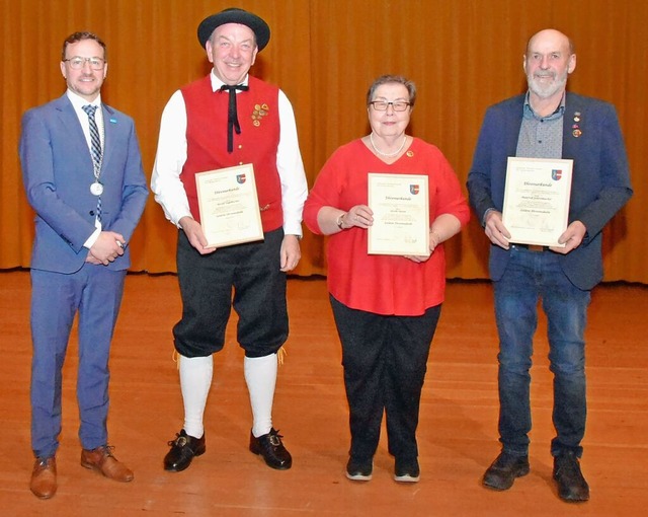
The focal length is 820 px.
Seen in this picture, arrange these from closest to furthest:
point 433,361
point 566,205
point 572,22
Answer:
point 566,205 < point 433,361 < point 572,22

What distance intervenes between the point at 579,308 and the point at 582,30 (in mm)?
4606

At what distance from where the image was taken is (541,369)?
4.43m

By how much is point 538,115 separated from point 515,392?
1.00 m

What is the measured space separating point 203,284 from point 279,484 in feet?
2.64

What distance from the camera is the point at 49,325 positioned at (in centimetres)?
288

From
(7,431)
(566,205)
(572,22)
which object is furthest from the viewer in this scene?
(572,22)

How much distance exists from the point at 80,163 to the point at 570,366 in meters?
1.85

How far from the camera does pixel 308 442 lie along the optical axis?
138 inches

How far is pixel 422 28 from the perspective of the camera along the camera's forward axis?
6.88 metres

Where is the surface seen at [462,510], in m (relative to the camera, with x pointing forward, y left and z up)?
(2.88, -0.48, -0.88)

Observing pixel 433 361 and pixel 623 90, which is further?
pixel 623 90

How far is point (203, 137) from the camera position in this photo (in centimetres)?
295

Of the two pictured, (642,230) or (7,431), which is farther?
(642,230)

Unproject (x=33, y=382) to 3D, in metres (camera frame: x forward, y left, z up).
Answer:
(2.95, 1.04, -0.45)

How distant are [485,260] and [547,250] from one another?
4.20 m

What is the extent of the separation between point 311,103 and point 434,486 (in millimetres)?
4623

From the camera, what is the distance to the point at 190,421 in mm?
3250

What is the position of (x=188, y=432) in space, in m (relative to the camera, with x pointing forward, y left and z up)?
(3.26, 0.54, -0.69)

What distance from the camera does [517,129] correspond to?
286 cm

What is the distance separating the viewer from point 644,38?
676 centimetres

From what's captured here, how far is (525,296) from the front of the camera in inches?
115
